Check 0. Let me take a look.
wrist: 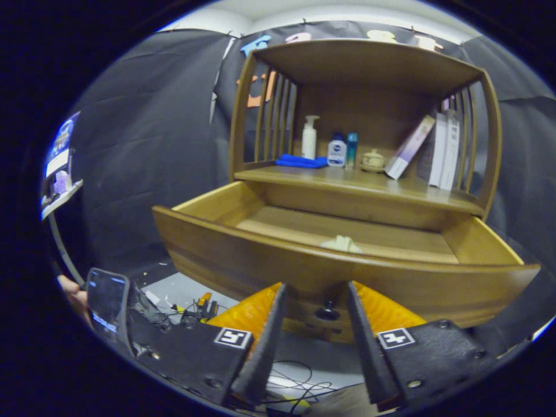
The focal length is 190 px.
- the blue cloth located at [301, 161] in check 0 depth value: 0.54 m
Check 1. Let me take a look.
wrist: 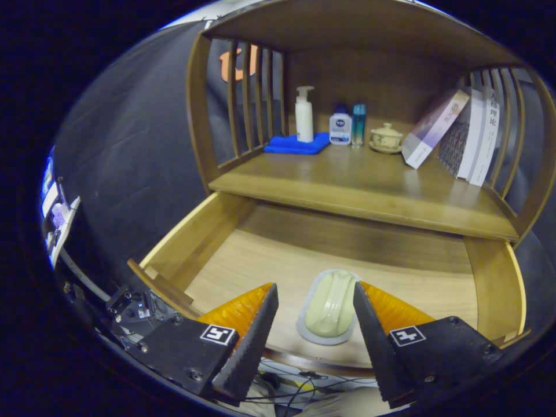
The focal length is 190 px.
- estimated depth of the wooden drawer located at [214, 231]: 0.33 m
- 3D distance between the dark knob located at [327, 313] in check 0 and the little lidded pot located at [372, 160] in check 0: 0.51 m
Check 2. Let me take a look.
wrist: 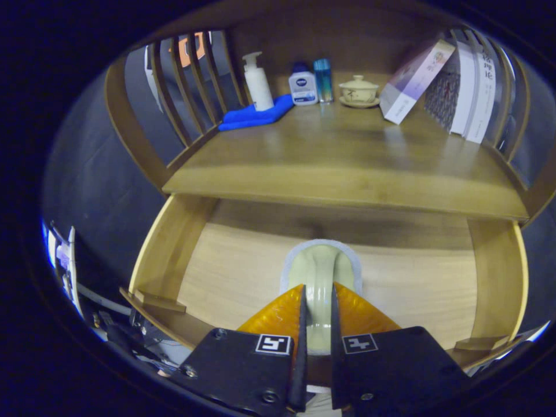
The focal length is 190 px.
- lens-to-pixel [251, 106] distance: 0.39 m
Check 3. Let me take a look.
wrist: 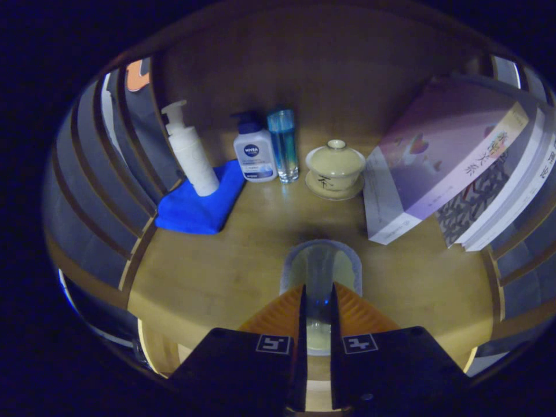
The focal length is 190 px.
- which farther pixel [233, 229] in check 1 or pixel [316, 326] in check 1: Pixel [233, 229] in check 1
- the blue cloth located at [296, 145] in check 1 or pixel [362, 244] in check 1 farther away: The blue cloth located at [296, 145] in check 1
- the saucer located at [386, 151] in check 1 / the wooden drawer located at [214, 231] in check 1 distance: 0.43 m
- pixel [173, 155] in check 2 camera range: 0.29 m
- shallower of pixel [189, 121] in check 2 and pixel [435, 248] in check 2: Pixel [435, 248] in check 2
